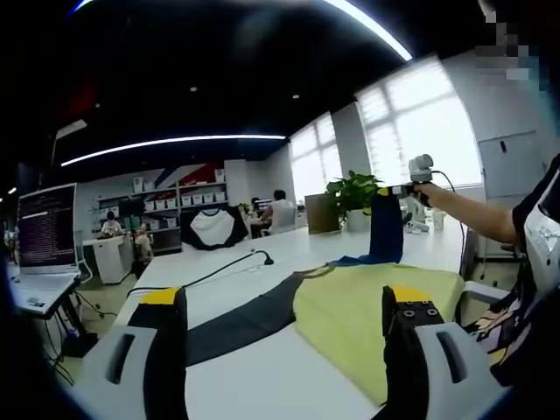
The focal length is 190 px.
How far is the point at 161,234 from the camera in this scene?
13.507 ft

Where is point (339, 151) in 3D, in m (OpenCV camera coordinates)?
(0.974, -1.022, 3.158)

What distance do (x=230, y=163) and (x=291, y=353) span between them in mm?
5644

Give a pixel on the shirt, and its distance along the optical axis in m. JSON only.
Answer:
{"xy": [367, 306], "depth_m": 0.302}

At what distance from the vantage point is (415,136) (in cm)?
191.7

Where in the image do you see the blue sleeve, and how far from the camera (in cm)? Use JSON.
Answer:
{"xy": [384, 228], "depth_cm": 51.9}

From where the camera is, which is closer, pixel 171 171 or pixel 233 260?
pixel 233 260

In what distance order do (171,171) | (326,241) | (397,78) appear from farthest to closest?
(171,171)
(397,78)
(326,241)

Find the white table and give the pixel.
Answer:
(236, 376)

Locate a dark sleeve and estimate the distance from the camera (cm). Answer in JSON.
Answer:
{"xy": [244, 318], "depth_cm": 32.1}

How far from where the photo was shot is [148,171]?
4218mm

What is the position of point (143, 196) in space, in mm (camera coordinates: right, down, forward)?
(-4000, -317, 3981)

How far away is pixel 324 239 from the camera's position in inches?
38.42

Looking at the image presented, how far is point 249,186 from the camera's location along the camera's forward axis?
18.050ft

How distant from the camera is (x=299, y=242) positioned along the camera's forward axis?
982 millimetres

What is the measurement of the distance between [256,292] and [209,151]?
523.6 cm

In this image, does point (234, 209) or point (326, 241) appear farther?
point (234, 209)

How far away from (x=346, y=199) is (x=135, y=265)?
3.748 m

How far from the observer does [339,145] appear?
312.6 centimetres

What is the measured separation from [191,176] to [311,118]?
3.693 meters

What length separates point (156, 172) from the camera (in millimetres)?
4355
